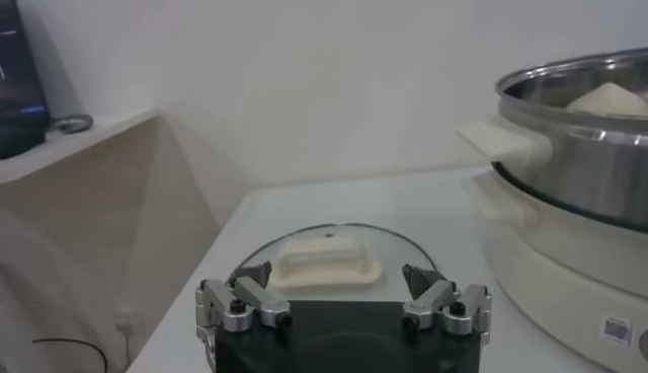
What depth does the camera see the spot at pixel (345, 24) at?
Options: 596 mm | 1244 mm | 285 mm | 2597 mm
596 mm
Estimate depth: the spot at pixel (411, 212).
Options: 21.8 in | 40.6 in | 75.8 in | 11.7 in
21.8 in
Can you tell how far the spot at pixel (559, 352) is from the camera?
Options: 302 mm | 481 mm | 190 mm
302 mm
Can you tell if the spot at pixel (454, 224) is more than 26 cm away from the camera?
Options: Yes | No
Yes
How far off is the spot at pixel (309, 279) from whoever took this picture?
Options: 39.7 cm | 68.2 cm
39.7 cm
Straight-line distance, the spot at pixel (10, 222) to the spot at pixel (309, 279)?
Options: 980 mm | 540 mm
980 mm
